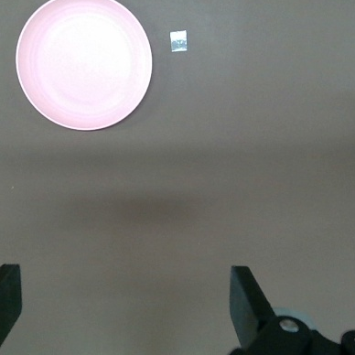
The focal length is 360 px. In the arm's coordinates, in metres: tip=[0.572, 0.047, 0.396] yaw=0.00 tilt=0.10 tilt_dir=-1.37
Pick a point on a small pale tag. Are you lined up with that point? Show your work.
Small pale tag: pixel (178, 41)
Where the gripper would land: (137, 131)
Offset right in the image ≈ 0.066 m
Offset up in the image ≈ 0.139 m
Image right, in the arm's axes = (cos(yaw), sin(yaw)) = (cos(0.00), sin(0.00)) = (1.000, 0.000)
Image up, in the arm's axes = (-sin(yaw), cos(yaw)) = (0.000, 1.000)
Move = offset right · image right + offset up · image up = 0.066 · (1.000, 0.000) + 0.139 · (0.000, 1.000) = (0.066, 0.139) m
Target = tip + move = (0.572, 0.047) + (0.066, 0.139) = (0.638, 0.186) m
Distance to move = √(0.066² + 0.139²) = 0.154 m
Lined up (within 0.02 m)? 0.154 ≥ 0.02, so no
